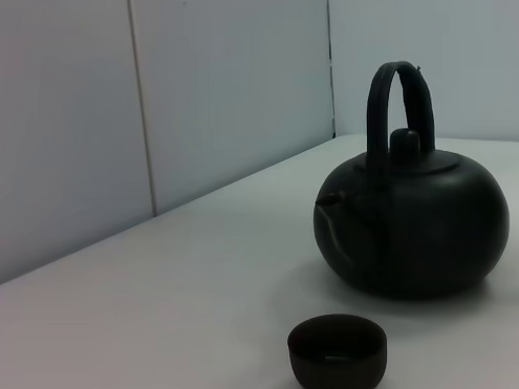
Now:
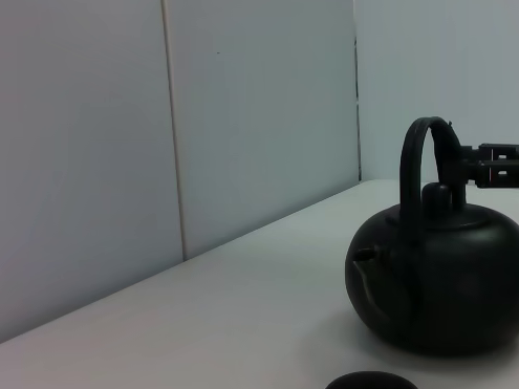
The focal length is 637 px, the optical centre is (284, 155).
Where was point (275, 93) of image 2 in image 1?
[244, 46]
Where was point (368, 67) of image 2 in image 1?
[340, 19]
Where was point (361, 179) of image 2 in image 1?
[335, 135]
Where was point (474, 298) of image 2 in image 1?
[441, 241]
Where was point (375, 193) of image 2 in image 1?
[349, 146]
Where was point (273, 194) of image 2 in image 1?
[244, 149]
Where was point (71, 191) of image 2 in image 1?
[32, 146]
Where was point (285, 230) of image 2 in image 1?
[257, 184]
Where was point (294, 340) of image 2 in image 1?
[263, 289]
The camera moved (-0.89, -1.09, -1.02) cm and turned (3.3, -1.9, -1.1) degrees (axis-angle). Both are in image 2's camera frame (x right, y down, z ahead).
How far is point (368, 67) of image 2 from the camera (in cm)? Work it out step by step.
Same point in image 1: (340, 19)
Lens distortion: small
Without the rotation = (340, 19) rotated by (-3.3, 1.9, 1.1) degrees = (363, 58)
Shift in y = 58 − 67 = -9 px, too small to triangulate
Depth by eye ≈ 94.9 cm
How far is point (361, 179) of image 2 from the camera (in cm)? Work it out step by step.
Same point in image 1: (335, 135)
Lens distortion: small
Without the rotation = (335, 135) rotated by (-3.3, 1.9, 1.1) degrees = (356, 173)
Shift in y = 173 − 179 = -6 px, too small to triangulate
Depth by eye ≈ 99.4 cm
